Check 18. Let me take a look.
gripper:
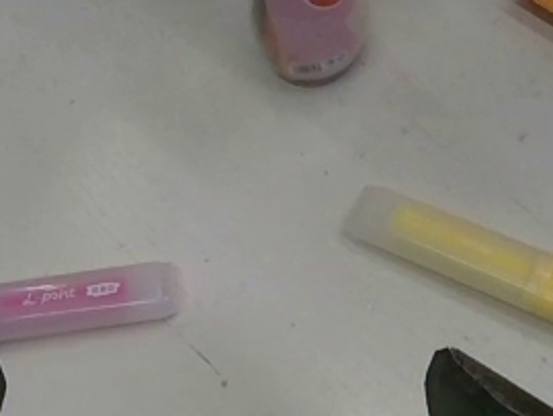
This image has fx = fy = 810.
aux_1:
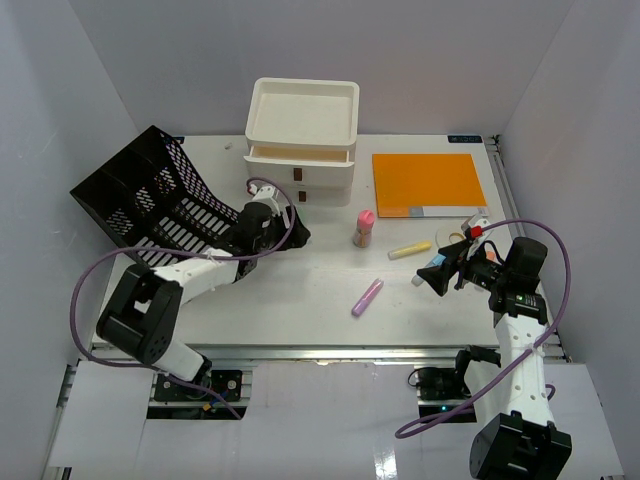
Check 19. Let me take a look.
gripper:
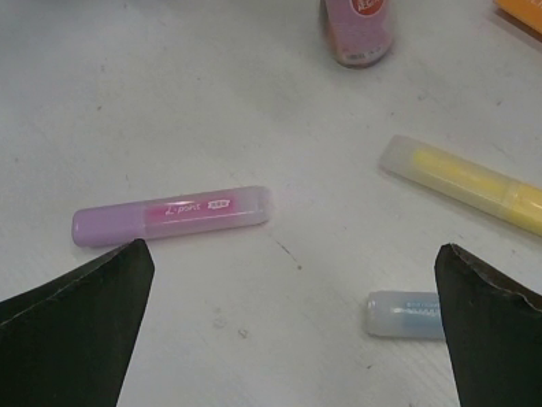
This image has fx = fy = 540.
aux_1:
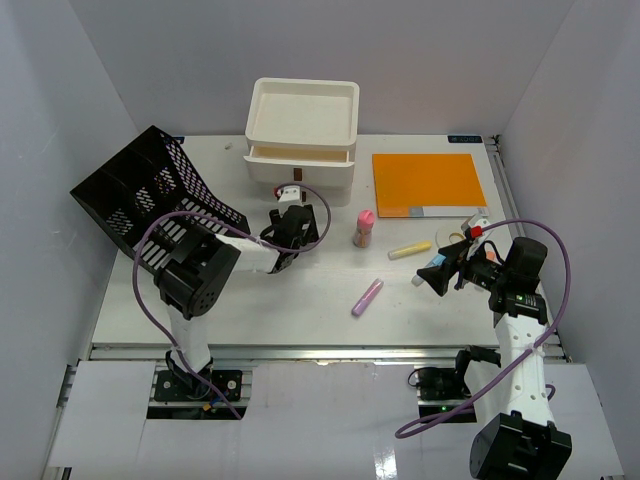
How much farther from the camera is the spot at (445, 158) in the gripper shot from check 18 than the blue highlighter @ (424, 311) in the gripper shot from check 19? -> 0.061 m
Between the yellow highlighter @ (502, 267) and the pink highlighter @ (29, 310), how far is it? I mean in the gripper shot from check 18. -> 0.181 m
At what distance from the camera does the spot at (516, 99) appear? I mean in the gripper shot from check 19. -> 0.318 m
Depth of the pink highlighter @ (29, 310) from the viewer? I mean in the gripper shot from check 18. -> 0.309 m
